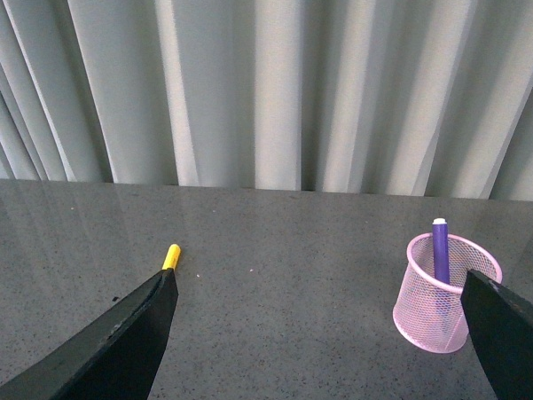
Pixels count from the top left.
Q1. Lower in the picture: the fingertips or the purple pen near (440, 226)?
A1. the fingertips

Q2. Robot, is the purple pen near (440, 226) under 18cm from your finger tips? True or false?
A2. false

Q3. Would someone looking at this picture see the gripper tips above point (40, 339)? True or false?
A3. true

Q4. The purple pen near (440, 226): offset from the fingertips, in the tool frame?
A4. 15.6cm to the right / 13.1cm down / 23.3cm forward

